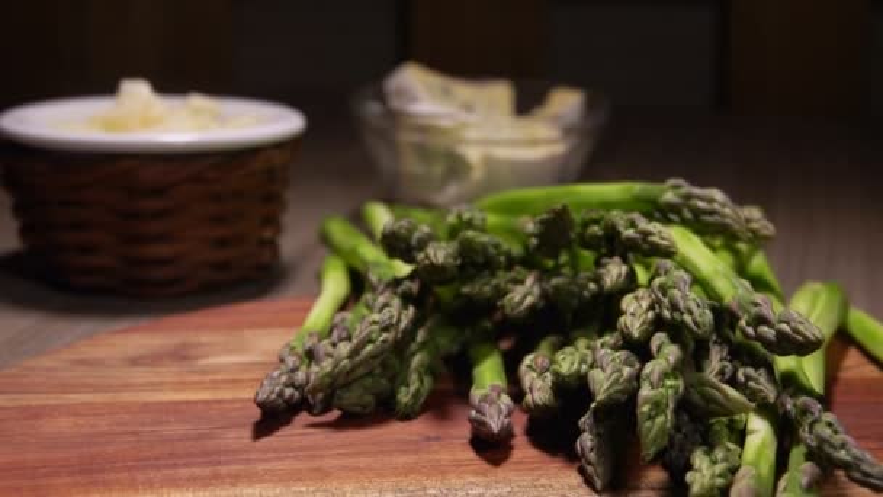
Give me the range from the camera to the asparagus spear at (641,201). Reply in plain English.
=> 0.781 m, roughly.
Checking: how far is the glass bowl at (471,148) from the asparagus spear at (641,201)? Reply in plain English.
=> Looks like 0.179 m.
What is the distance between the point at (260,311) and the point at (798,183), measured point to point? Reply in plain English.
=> Around 0.393 m, point to point.
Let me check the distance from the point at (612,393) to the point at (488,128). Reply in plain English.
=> Looks like 0.295 m.
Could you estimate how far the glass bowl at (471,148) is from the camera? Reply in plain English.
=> I'd say 0.946 m.
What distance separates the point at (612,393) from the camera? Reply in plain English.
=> Roughly 0.671 m.
